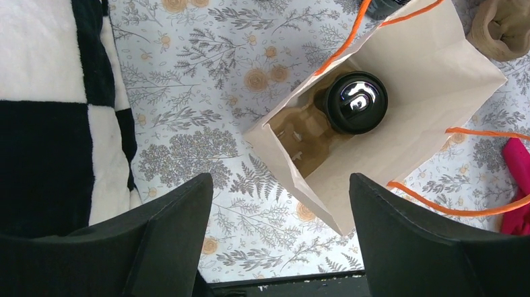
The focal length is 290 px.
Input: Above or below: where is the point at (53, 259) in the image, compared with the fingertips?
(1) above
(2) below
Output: 2
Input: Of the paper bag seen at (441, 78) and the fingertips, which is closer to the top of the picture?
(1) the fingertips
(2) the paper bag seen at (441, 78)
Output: 2
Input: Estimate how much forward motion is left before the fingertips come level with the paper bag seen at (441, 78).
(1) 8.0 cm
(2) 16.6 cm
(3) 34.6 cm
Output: 2
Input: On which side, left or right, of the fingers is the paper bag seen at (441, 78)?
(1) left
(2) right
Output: 2
